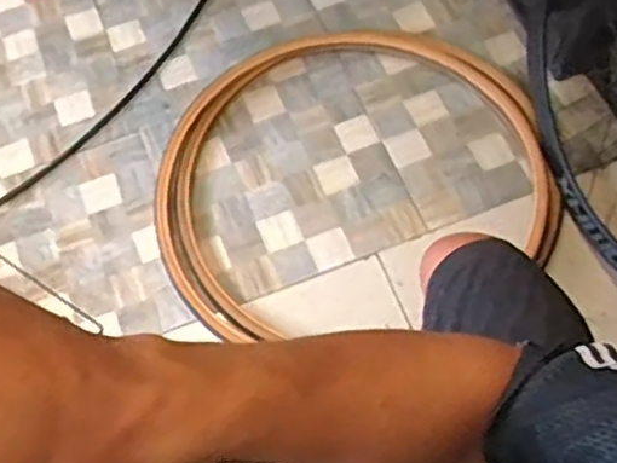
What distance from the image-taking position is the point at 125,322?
1294mm

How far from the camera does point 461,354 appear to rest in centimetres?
40.3

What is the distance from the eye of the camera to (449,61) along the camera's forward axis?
4.673ft

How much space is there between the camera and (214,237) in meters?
1.327

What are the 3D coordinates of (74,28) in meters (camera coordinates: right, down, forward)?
(-0.461, -0.401, 1.583)

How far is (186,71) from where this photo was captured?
147.5 cm

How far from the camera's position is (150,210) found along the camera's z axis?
4.513ft

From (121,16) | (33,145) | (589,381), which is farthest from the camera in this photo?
(121,16)

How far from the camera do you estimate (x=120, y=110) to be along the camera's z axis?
1467 millimetres

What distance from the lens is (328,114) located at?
1.454 m

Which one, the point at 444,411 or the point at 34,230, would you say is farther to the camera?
the point at 34,230

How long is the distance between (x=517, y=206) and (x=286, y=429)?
106.0cm

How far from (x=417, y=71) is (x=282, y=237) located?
1.305 feet

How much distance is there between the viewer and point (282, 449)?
0.328 meters

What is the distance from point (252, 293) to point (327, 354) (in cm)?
92.6

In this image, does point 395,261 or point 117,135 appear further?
point 117,135

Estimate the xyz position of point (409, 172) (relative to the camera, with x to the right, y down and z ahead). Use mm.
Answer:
(172, -101, 1359)

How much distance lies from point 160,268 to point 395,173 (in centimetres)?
42.4

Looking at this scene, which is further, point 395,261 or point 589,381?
point 395,261

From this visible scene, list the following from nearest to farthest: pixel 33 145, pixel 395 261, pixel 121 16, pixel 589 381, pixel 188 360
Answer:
pixel 188 360, pixel 589 381, pixel 395 261, pixel 33 145, pixel 121 16

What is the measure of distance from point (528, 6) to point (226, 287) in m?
0.720

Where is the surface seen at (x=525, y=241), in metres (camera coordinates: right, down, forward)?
(0.361, 0.016, 1.321)

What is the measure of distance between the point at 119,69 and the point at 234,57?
220mm
